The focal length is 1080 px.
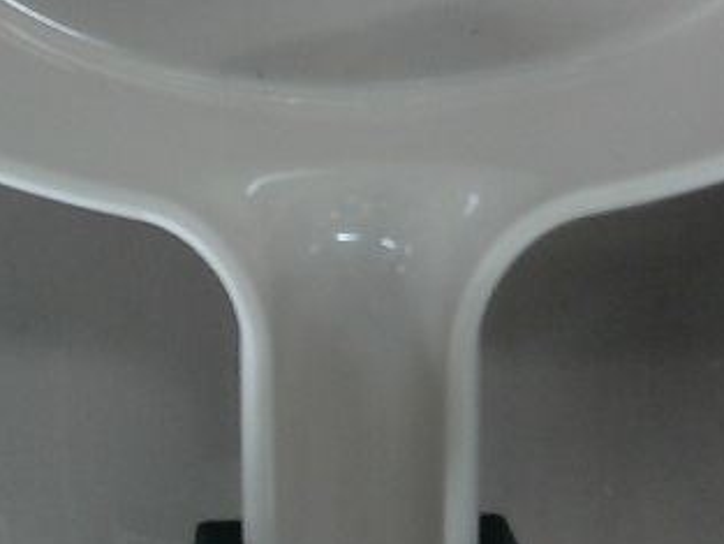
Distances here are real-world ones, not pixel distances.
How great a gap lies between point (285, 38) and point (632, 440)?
0.337ft

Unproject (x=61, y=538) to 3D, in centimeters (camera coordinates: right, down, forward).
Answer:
(-6.2, 5.5, 21.8)

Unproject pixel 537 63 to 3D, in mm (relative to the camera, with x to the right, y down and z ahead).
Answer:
(30, -36, 191)

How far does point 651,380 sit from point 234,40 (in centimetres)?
10.2

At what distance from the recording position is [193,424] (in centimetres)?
21.2

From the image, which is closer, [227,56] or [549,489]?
[227,56]

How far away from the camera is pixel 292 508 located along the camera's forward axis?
0.150m

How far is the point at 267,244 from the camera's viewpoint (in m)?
0.153

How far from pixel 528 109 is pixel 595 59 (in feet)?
0.065

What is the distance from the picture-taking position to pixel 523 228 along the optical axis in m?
0.146

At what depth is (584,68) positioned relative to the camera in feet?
0.623

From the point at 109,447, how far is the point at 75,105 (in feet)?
0.243

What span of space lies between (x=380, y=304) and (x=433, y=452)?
22 mm

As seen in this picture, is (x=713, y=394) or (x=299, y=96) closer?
(x=299, y=96)

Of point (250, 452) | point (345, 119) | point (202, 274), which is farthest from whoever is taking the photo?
point (202, 274)

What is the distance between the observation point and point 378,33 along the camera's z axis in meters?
0.190

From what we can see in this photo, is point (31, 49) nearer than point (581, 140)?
No

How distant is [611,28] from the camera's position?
0.190 m

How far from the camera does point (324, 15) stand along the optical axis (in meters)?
0.189

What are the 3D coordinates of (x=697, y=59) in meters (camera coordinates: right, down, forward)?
(0.053, -0.033, 0.176)

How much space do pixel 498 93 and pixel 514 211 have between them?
0.048 meters

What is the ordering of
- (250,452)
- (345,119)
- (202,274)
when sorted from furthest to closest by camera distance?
(202,274) > (345,119) > (250,452)

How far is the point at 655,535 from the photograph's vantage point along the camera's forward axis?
0.727ft
